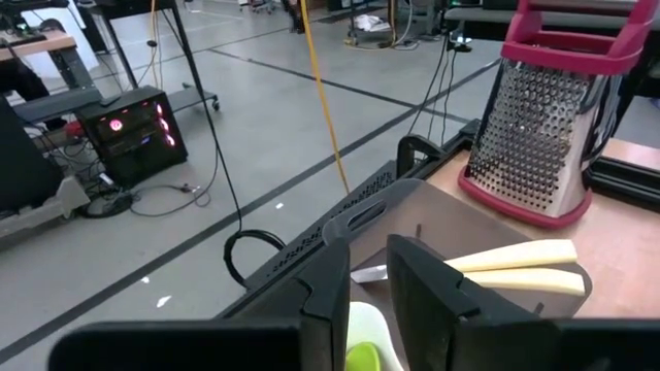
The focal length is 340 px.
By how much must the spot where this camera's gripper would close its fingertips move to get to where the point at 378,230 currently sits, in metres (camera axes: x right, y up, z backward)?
(0.042, -0.027, -0.267)

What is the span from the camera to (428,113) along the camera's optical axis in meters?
2.689

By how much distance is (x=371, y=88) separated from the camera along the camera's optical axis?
322.9cm

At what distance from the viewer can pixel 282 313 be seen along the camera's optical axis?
0.196 ft

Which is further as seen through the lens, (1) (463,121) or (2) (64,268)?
(1) (463,121)

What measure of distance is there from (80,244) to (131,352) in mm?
2179

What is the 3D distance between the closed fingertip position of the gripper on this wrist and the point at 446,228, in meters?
0.279

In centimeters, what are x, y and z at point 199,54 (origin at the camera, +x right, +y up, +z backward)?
(-185.7, 188.1, -462.8)

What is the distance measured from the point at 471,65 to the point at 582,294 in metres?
3.768

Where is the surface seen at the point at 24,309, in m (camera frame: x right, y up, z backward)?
(-1.346, -0.527, -1.445)

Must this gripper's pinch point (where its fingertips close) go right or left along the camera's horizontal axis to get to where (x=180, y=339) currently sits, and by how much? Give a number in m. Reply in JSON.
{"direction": "left", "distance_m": 0.026}

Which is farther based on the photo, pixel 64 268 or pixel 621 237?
pixel 64 268

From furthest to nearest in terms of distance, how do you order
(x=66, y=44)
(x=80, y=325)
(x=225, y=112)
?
(x=225, y=112), (x=66, y=44), (x=80, y=325)

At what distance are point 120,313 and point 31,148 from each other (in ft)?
3.565

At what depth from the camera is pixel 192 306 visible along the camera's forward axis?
1382 mm

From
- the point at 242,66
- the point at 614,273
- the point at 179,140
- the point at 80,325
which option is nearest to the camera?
the point at 614,273

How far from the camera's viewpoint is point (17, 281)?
1.576 metres

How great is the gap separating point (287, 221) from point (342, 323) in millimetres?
1708

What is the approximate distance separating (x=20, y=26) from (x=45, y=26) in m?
0.141

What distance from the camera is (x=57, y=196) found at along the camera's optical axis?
1.864 m

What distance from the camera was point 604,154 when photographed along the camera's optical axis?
513 millimetres

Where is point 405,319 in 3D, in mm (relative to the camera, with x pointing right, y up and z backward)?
(19, -33, -85)

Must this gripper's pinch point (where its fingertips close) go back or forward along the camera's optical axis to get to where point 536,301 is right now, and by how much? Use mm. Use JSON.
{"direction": "forward", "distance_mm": 171}

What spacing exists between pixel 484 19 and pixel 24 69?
8.352 feet

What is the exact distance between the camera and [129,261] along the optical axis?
1624mm

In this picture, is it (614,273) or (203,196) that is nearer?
(614,273)

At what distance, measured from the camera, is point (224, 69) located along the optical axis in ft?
13.219
